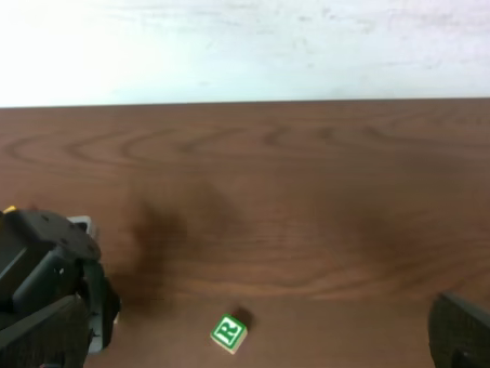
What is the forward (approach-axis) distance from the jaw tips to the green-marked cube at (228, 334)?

About 216 mm.

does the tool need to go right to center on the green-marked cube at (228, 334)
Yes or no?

no

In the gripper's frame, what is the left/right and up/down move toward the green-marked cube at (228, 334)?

Left: 29 mm, then down: 233 mm.

